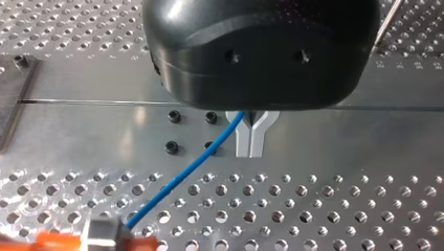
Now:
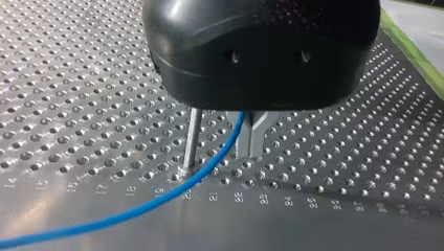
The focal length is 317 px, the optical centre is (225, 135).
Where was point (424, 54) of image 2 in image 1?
out of view
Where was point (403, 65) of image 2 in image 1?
out of view
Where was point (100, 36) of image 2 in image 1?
out of view
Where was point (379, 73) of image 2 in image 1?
out of view
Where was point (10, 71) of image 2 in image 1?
out of view
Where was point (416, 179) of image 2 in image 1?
out of view
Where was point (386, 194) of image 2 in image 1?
out of view
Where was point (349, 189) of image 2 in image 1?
out of view
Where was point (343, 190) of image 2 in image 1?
out of view
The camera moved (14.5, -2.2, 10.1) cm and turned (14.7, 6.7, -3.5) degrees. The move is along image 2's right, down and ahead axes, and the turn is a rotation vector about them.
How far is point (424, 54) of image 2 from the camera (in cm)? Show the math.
In image 1: out of view, so can't triangulate
Depth by eye ≈ 53.9 cm
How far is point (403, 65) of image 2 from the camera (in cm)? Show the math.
In image 1: out of view, so can't triangulate
Depth by eye ≈ 48.6 cm
